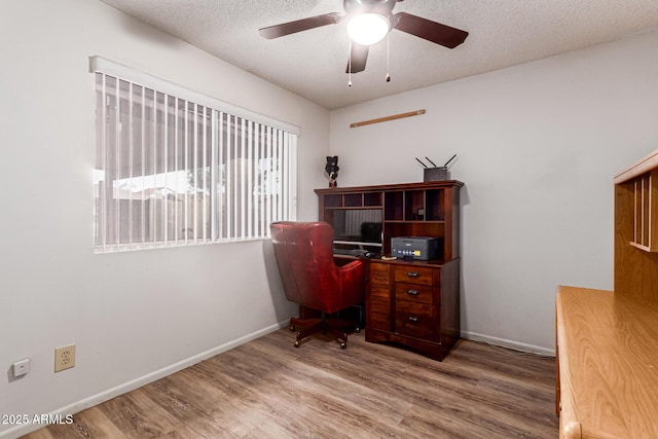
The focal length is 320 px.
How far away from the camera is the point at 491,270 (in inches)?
113

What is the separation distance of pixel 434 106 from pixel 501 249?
150cm

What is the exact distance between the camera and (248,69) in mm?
2854

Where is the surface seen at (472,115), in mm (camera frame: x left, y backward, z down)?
(-1328, -2963, -961)

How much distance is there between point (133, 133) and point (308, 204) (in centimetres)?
189

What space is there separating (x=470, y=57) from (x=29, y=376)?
3595mm

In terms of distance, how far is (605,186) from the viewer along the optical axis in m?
2.41

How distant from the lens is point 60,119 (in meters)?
1.78

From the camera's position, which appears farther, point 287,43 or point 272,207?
point 272,207

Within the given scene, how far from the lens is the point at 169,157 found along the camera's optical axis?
2.31 meters

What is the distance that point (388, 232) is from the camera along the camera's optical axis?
318cm

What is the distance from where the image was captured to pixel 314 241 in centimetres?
249

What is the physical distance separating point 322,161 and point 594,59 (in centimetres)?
257

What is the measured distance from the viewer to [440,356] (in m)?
2.51

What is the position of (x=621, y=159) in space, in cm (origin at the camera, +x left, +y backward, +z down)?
(-215, -236, -44)

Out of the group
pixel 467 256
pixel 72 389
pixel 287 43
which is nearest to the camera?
pixel 72 389

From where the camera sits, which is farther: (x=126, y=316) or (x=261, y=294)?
(x=261, y=294)

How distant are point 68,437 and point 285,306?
188 centimetres

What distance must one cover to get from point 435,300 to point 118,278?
2266 millimetres

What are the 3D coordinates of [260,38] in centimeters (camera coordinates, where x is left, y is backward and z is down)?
(50, -236, -133)

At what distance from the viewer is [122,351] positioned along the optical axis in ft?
6.75

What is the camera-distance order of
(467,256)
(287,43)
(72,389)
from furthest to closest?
1. (467,256)
2. (287,43)
3. (72,389)
